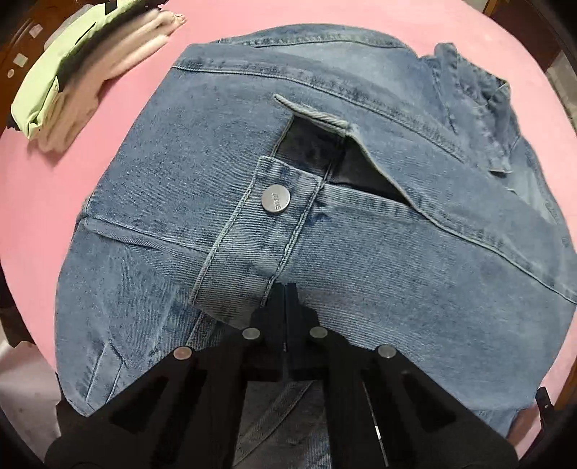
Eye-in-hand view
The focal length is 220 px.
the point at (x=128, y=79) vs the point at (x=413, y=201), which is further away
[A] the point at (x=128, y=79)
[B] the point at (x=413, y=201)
[A]
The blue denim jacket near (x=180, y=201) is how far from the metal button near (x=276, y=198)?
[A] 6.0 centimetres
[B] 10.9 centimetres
[A]
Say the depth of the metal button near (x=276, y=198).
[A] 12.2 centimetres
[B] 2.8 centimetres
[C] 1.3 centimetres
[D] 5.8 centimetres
[A]
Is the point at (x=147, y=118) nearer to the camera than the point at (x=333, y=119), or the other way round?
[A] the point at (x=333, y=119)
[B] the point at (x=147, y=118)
[A]
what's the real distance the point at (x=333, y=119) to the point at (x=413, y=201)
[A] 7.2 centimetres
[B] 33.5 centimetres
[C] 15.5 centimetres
[A]
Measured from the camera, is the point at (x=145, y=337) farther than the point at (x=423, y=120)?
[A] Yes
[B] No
[B]
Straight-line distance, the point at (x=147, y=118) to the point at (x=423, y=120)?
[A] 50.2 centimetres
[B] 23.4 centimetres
[B]
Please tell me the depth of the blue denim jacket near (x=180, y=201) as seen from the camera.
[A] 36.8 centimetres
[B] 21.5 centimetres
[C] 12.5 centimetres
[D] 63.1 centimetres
[C]
